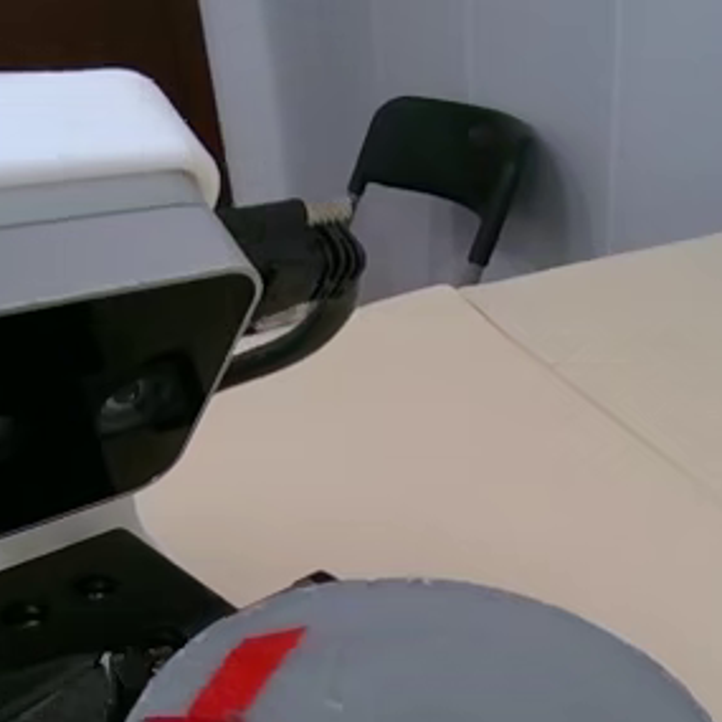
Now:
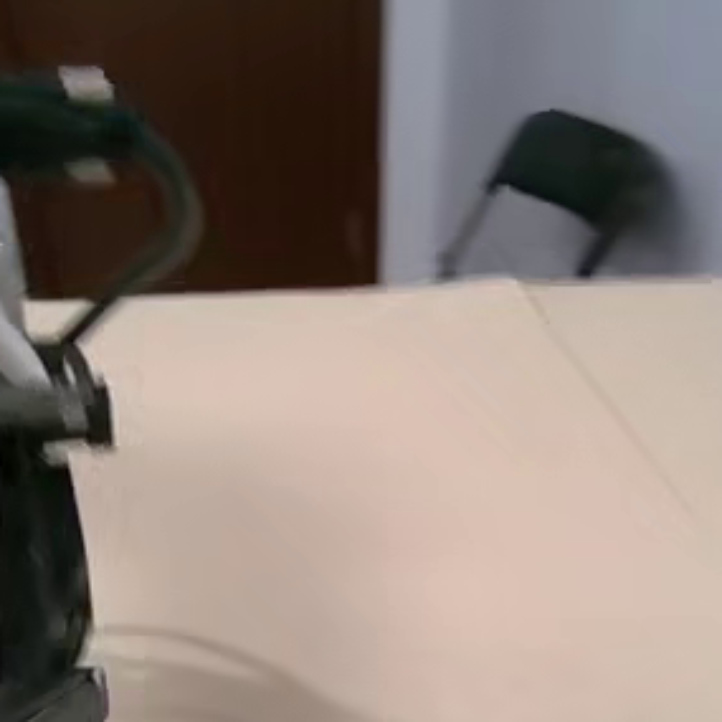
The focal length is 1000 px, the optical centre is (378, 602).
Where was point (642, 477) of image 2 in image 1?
[671, 484]
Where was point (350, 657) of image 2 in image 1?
out of view
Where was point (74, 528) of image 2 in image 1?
out of view
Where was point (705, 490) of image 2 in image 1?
out of view
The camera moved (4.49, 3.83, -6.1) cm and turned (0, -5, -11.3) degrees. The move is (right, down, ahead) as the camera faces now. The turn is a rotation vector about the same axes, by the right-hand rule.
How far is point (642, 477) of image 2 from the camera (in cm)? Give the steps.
In image 1: (671, 484)
Lens distortion: small
With the camera's turn undone = (671, 484) rotated by (0, 5, 11.3) degrees = (786, 551)
Shift in x = 786 − 642 = 144 px
Pixels from centre = 786 − 378 = 408 px
Depth = (focal length × move right − pixels from centre × move ahead) ÷ shift = (1000 × 4.49 − 408 × (-6.1)) ÷ 144 = (4490 − (-2488.8)) ÷ 144 = 6978.8 ÷ 144 = 48.5 cm
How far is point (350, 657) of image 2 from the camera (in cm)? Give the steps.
In image 1: out of view, so can't triangulate
Estimated depth ≈ 36.6 cm
